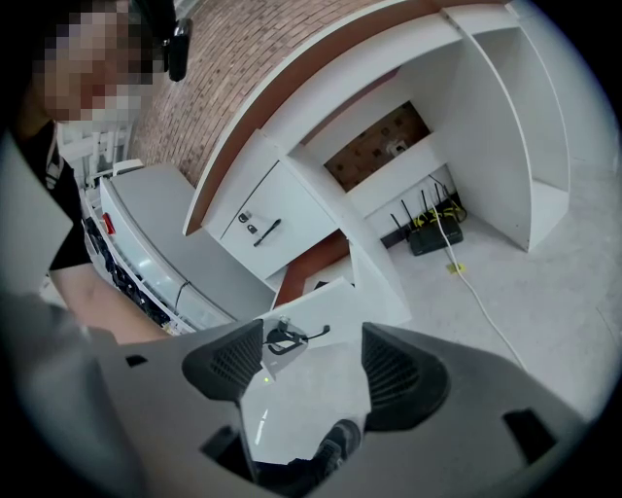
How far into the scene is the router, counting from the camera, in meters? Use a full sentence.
From where the picture was taken, the router is about 0.605 m away.
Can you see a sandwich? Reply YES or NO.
NO
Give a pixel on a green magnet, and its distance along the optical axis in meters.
I can't spot any green magnet.
